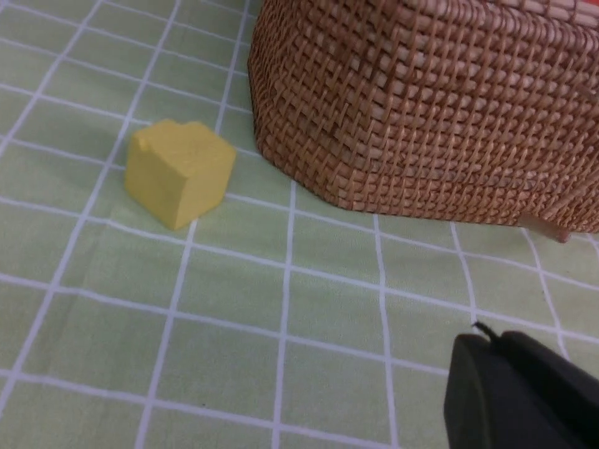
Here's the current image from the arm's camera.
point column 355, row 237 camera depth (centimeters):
29.4
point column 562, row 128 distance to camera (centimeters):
28.8
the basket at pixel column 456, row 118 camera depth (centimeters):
27.1
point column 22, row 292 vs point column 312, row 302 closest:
point column 22, row 292
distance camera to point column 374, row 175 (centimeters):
28.8
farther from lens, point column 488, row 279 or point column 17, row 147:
point column 488, row 279
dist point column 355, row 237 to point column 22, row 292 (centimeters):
15.9
